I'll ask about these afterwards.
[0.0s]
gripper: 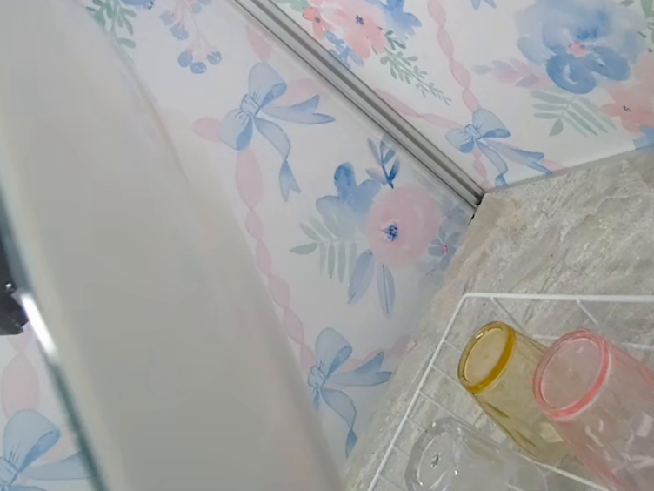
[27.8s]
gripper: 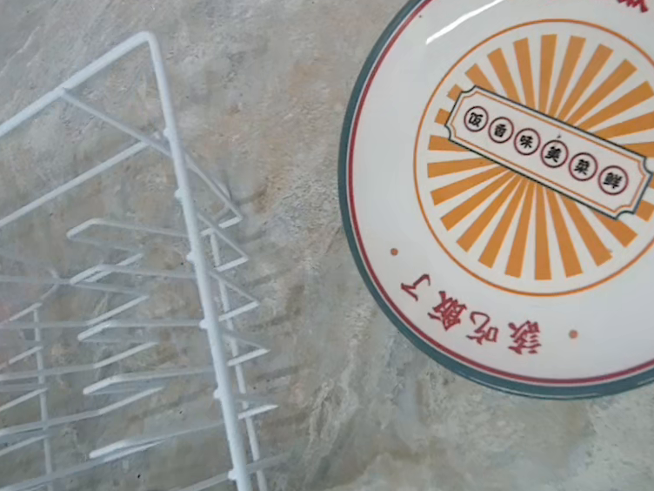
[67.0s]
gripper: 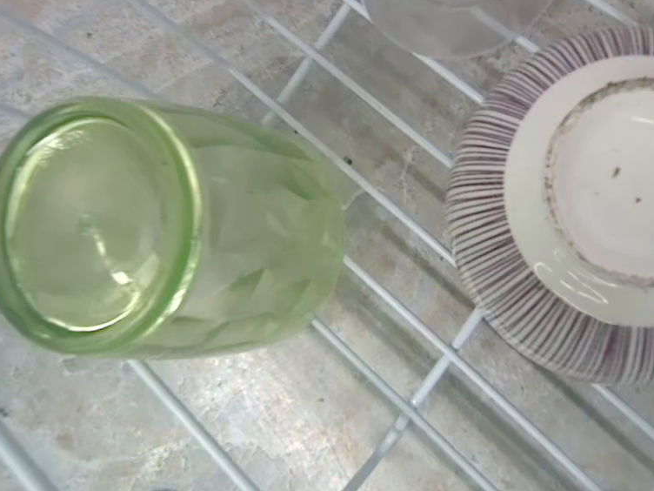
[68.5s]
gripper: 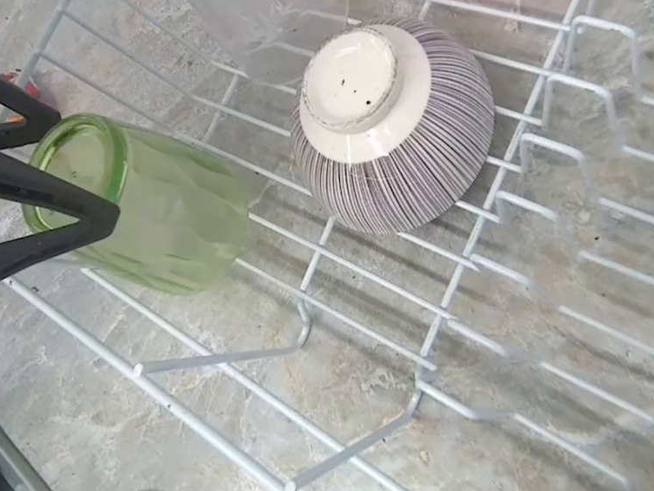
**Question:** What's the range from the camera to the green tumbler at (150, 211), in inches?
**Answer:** 11.6

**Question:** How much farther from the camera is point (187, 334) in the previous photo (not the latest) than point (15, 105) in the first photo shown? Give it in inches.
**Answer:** 3.5

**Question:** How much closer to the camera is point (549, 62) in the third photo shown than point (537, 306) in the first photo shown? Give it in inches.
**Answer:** 19.3

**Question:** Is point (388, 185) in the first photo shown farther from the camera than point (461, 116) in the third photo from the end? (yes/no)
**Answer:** Yes

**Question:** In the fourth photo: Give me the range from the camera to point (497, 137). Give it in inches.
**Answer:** 12.5

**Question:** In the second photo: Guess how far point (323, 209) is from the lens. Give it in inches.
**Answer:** 13.4

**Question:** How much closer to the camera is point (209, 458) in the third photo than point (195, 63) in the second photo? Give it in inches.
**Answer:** 5.3

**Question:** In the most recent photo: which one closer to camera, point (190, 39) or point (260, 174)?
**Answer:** point (260, 174)

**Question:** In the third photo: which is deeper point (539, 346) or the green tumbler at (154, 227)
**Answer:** point (539, 346)

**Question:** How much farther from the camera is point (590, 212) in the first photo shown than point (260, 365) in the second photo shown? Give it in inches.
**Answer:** 12.6

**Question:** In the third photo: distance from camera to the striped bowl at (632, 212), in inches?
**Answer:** 5.7

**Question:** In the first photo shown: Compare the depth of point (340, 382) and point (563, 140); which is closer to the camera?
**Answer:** point (563, 140)

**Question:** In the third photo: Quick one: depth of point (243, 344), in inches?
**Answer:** 7.6

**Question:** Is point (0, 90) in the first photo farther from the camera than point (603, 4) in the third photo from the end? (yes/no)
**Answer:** No

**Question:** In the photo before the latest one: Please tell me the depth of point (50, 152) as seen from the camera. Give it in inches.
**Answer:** 6.3

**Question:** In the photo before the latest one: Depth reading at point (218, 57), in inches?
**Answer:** 10.7

